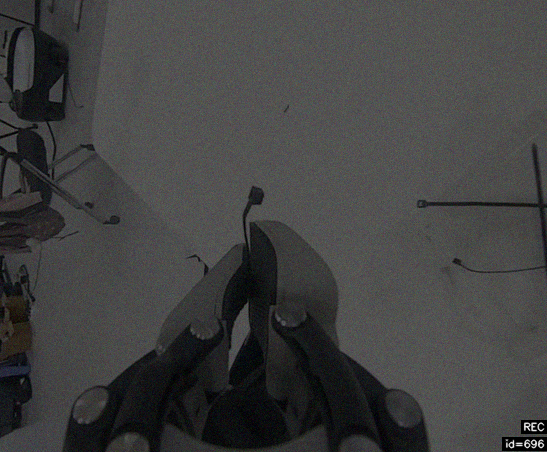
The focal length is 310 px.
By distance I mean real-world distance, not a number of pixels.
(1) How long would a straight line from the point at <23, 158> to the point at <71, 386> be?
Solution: 7.4ft.
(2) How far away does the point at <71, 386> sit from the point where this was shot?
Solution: 9.0ft.
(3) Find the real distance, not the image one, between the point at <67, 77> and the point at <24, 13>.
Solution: 2.3ft.
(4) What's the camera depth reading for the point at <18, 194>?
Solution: 5.4ft.
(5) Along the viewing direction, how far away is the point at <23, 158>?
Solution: 5.5ft.
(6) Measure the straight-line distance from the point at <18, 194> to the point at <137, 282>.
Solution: 2.7ft.
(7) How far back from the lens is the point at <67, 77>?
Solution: 7.8ft.
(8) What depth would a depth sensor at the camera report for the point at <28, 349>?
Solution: 12.0ft.
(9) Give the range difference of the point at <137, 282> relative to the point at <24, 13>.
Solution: -1.9ft.
